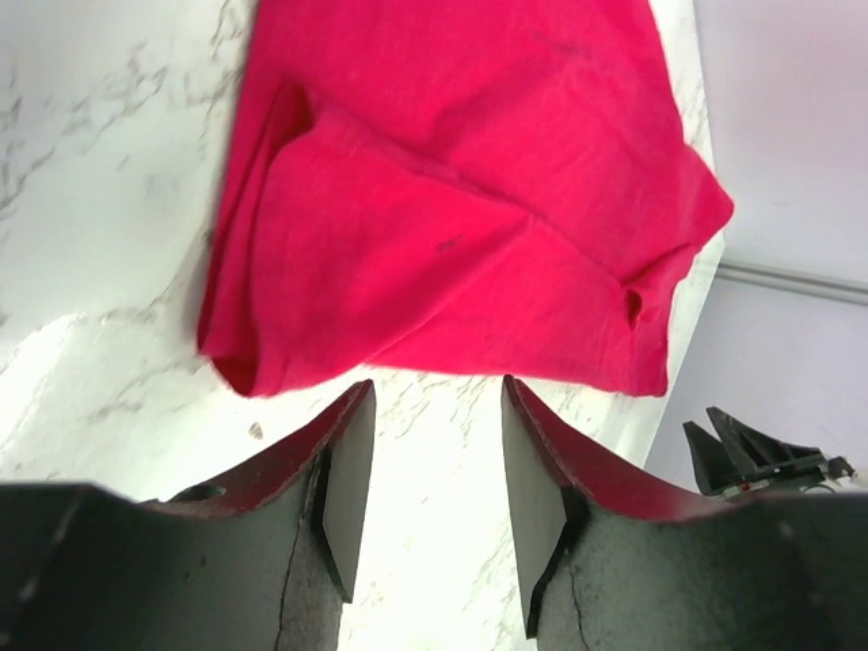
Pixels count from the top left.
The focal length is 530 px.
To center the gripper on the cloth at (468,190), go left or right? Format: JSON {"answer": "right"}
If the end effector travels 30cm straight along where it's pointed, does it stop short of the cloth at (468,190)? Format: JSON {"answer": false}
